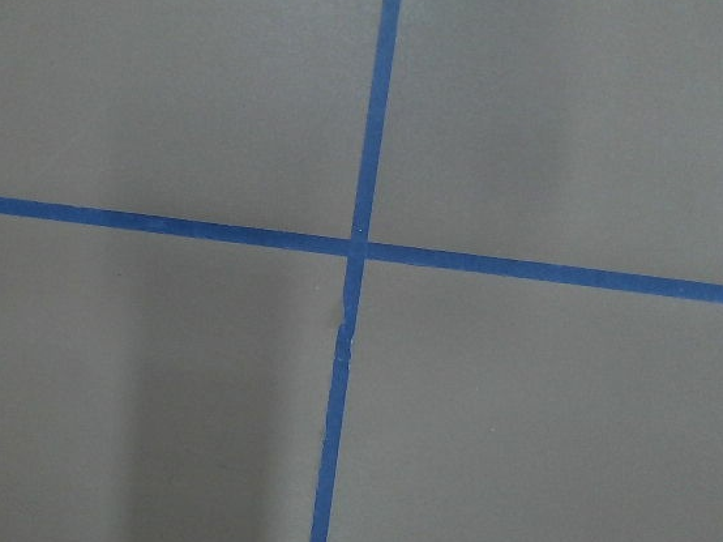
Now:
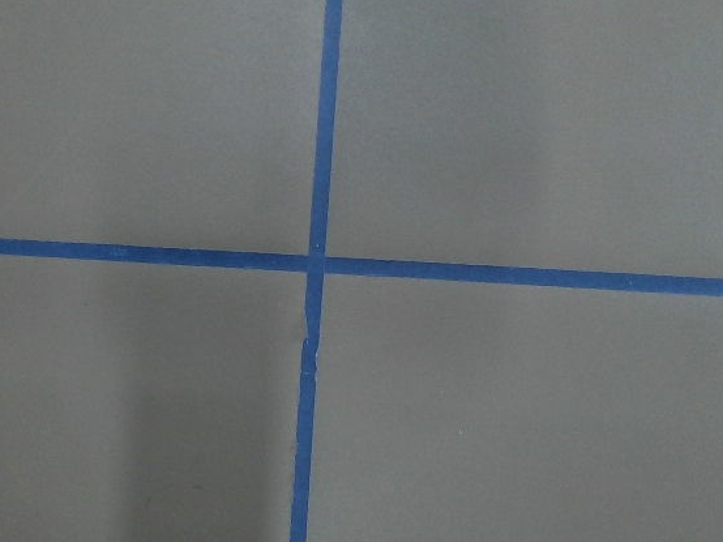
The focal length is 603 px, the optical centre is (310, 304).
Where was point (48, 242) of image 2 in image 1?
[83, 208]
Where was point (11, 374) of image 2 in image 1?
[38, 340]
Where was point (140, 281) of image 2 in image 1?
[175, 254]
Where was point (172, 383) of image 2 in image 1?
[203, 360]
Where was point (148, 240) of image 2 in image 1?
[185, 213]
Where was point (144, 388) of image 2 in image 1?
[173, 364]
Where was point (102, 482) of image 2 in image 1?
[125, 456]
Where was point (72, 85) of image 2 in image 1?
[116, 46]
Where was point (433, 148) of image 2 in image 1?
[487, 136]
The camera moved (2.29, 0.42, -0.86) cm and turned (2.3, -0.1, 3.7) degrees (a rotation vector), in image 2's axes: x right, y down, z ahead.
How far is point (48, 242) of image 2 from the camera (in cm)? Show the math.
Same point in image 1: (83, 208)
Lens distortion: small
With the camera's turn undone = (83, 208) rotated by (-2.3, 0.1, -3.7) degrees = (80, 247)
Parallax in x = 80 - 48 = 32 px
Pixels from centre = 80 - 310 = -230 px
Depth = (focal length × move right - pixels from centre × move ahead) / parallax = (603 × 2.29 - (-230) × (-0.86)) / 32 = (1380.87 - 197.8) / 32 = 1183.07 / 32 = 37.0 cm
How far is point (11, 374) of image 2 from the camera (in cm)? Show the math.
Same point in image 1: (38, 340)
Lens distortion: small
With the camera's turn undone = (38, 340) rotated by (-2.3, 0.1, -3.7) degrees = (42, 382)
Parallax in x = 42 - 11 = 31 px
Pixels from centre = 42 - 310 = -268 px
Depth = (focal length × move right - pixels from centre × move ahead) / parallax = (603 × 2.29 - (-268) × (-0.86)) / 31 = (1380.87 - 230.48) / 31 = 1150.39 / 31 = 37.1 cm
